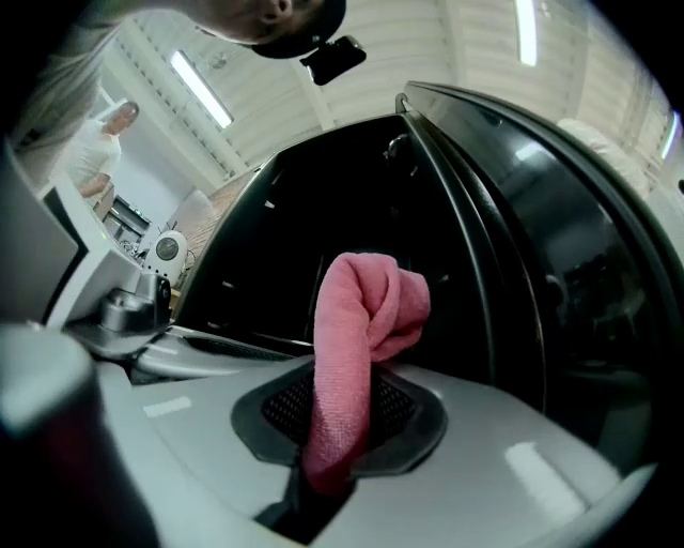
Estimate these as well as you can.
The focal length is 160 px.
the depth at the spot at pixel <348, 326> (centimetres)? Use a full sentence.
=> The distance from the camera to the spot at pixel <348, 326> is 8.4 cm.
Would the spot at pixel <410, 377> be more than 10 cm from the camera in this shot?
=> No
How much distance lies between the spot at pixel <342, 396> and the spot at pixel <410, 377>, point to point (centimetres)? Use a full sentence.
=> The straight-line distance between the spot at pixel <342, 396> and the spot at pixel <410, 377> is 3.5 cm.
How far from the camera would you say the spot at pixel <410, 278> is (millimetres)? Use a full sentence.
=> The distance between the lens and the spot at pixel <410, 278> is 107 mm.
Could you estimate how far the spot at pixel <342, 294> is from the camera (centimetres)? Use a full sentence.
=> The spot at pixel <342, 294> is at a depth of 9.2 cm.
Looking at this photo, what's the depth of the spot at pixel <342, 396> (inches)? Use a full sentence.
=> From the lens, the spot at pixel <342, 396> is about 2.7 in away.
